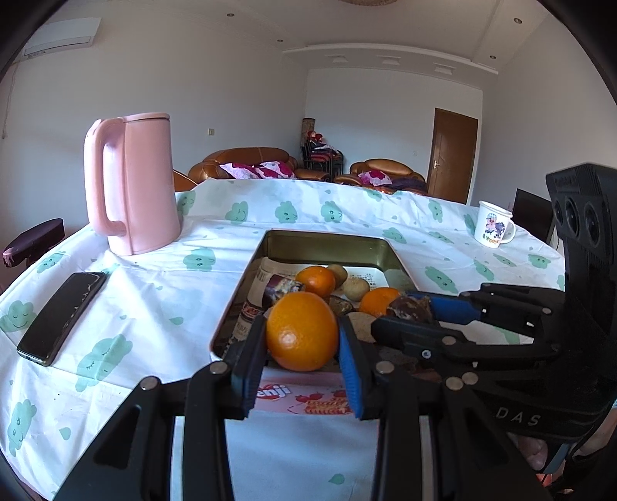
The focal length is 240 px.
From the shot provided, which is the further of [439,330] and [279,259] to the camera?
[279,259]

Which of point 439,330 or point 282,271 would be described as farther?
point 282,271

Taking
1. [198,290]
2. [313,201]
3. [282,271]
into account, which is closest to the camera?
[198,290]

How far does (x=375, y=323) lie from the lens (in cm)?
12.8

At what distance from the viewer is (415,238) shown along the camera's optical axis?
1.364 feet

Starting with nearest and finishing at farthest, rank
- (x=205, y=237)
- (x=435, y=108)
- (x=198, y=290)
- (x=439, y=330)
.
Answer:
(x=439, y=330) → (x=198, y=290) → (x=205, y=237) → (x=435, y=108)

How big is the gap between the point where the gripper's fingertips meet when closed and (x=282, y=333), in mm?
30

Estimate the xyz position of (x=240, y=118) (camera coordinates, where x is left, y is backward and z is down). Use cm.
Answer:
(87.7, -280.4, -206.7)

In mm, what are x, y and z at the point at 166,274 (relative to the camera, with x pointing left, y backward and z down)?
(162, -249, 13)

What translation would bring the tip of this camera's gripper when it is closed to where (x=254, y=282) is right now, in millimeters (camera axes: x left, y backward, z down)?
(49, -111, -16)

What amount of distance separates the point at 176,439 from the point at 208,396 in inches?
3.29

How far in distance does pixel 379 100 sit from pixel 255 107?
235.2cm

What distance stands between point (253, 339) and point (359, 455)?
9.6cm

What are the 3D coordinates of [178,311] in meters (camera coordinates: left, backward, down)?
(0.116, -0.198, 0.045)

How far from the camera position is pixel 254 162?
114.82 inches

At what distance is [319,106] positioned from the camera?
13.211ft

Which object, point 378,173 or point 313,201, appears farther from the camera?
point 378,173

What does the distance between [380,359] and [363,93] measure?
494.2cm

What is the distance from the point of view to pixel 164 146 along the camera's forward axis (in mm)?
289

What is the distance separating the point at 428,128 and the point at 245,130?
3.214 metres

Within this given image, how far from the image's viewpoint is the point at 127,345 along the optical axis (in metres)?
0.149

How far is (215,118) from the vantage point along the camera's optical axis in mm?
2452

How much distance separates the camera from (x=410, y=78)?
3.043 meters

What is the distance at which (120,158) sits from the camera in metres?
0.232

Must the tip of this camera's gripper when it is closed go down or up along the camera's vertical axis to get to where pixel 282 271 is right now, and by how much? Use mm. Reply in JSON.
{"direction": "up", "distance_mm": 26}

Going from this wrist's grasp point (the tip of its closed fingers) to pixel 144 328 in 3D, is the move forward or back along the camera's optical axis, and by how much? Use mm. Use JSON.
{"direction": "forward", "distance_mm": 40}

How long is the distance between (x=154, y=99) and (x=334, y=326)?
275.5cm
